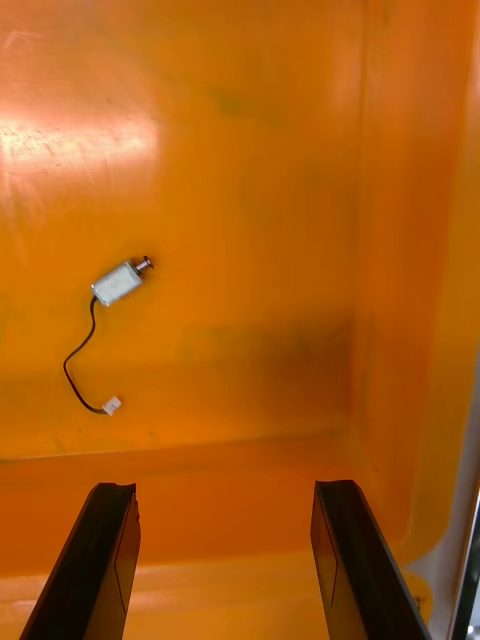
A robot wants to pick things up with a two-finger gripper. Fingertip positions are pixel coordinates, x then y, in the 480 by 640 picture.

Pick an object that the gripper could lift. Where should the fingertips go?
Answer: [[101, 245], [149, 305]]

